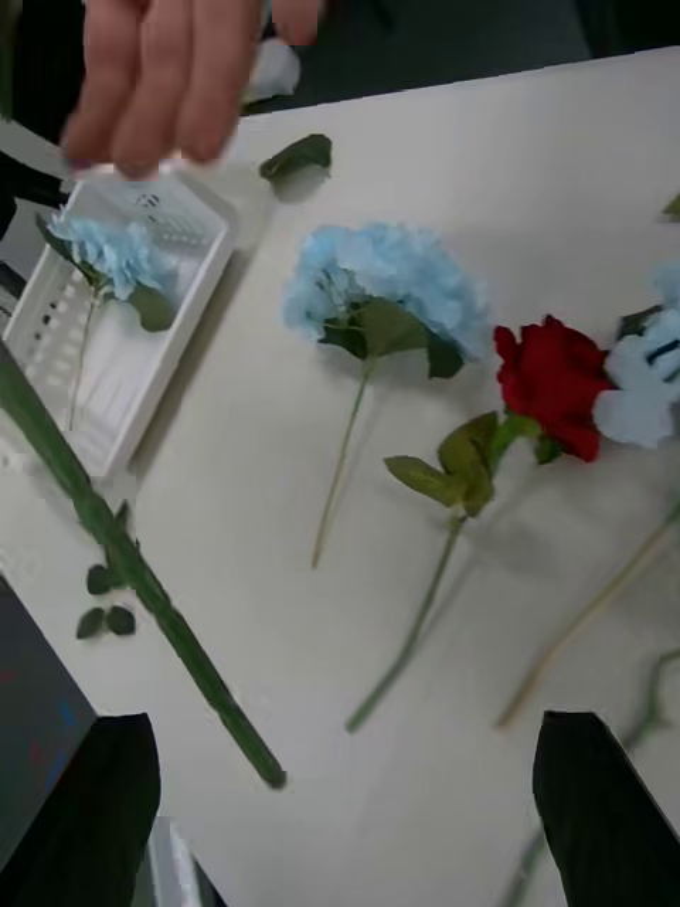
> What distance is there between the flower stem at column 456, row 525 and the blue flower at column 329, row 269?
Estimated: 21.5 centimetres.
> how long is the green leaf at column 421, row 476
About 5.6 centimetres, I think.
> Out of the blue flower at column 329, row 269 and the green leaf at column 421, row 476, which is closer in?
I'd say the green leaf.
